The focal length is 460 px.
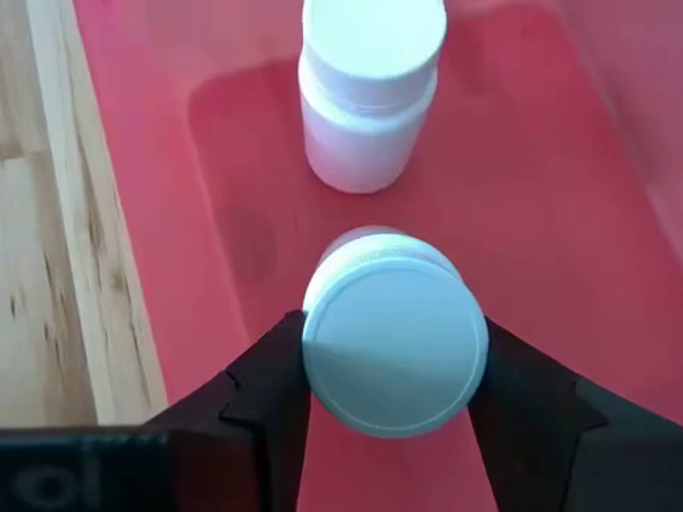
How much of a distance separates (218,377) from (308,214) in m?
0.109

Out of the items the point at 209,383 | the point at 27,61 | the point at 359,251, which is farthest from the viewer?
the point at 27,61

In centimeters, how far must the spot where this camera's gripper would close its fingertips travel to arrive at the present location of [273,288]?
7.1

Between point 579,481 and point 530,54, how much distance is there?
0.605ft

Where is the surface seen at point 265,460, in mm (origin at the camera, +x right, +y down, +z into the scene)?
(-11, 29, 65)

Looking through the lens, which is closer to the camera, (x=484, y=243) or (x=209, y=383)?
(x=209, y=383)

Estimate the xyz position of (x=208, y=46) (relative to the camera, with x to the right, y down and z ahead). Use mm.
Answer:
(-55, -87, 192)

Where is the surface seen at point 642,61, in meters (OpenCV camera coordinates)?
(0.130, -0.084, 0.195)

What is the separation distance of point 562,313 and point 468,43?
0.389 ft

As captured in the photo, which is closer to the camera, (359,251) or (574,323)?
(359,251)

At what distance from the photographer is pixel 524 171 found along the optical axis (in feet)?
0.597

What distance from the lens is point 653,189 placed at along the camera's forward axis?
18.1 cm

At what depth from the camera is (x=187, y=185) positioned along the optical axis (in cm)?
17.8

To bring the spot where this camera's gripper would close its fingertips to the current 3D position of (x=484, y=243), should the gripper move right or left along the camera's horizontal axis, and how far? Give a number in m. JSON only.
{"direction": "right", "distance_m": 0.042}

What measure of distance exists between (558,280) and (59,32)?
22.4 cm

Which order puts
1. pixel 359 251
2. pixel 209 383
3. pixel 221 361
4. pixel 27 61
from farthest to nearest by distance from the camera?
pixel 27 61, pixel 221 361, pixel 359 251, pixel 209 383

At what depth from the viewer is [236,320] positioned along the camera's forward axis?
0.544 feet

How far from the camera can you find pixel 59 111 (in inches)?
7.23

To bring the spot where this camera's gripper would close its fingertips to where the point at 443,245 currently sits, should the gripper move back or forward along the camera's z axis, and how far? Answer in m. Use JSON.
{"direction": "forward", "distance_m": 0.065}

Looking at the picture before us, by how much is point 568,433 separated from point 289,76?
0.555ft

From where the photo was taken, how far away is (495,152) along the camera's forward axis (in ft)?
0.602

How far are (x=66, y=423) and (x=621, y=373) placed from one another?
0.196 metres

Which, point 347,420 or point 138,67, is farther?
point 138,67

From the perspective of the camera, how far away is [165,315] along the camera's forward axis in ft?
0.544

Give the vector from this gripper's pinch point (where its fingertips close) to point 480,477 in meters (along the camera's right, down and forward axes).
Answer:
(0.035, 0.055, 0.045)

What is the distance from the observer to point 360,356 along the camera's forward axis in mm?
86

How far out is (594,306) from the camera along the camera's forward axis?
16.9 cm
